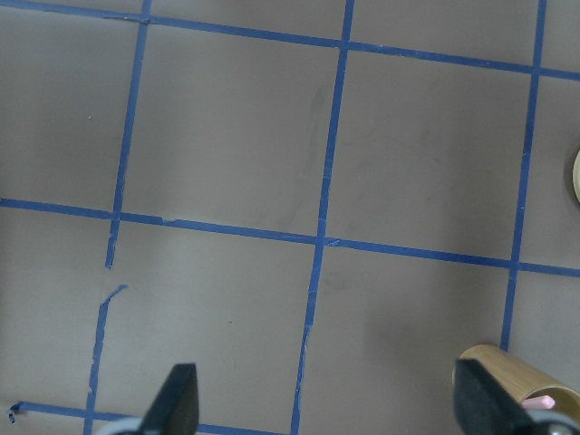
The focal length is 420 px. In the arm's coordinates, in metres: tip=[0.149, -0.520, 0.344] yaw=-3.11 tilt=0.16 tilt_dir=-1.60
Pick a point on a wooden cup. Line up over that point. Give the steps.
Wooden cup: pixel (521, 375)
Where the gripper would land: (301, 285)
Gap right in the picture ≈ 0.212 m
Gap up in the picture ≈ -0.084 m
Picture right, in the arm's axes = (cos(yaw), sin(yaw)) = (cos(-3.11), sin(-3.11)) = (-1.000, -0.032)
Picture up, in the arm's axes = (-sin(yaw), cos(yaw)) = (0.032, -1.000)
Move = gap right × picture right + gap up × picture up = 0.212 × (-1.000, -0.032) + (-0.084) × (0.032, -1.000) = (-0.215, 0.077) m
Target = tip + move = (0.149, -0.520) + (-0.215, 0.077) = (-0.066, -0.443) m
Length of the move = √((-0.215)² + 0.077²) = 0.228 m
Already lined up (within 0.02 m)? 0.228 ≥ 0.02, so no
